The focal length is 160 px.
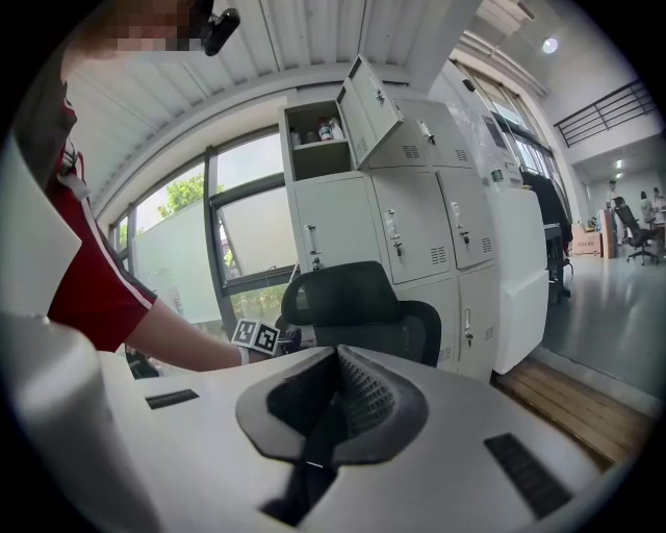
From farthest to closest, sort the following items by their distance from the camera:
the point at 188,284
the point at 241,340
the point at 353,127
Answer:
the point at 188,284
the point at 353,127
the point at 241,340

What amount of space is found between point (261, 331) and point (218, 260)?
1.322 meters

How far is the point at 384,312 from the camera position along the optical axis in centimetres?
37.9

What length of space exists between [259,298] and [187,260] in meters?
0.903

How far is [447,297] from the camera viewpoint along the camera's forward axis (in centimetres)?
56.4

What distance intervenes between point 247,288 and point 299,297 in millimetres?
1026

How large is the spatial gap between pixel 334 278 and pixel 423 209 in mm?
440

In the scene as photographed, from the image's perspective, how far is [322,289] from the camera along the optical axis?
0.466m

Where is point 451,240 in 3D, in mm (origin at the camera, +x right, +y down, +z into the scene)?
(474, -118, 554)

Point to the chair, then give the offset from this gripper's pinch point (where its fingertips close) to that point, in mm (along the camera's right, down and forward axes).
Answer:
(360,307), offset (76, 49, 308)

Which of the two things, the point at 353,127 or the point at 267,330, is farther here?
the point at 353,127

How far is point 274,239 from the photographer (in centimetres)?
135.3

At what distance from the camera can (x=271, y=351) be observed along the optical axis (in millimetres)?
316

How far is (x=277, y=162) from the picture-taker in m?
1.291

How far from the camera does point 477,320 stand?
57.2cm

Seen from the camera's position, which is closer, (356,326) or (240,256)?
(356,326)

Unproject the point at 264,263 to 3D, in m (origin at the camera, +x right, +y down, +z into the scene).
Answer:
(-0.638, -0.054, 1.366)

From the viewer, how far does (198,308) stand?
4.241 ft
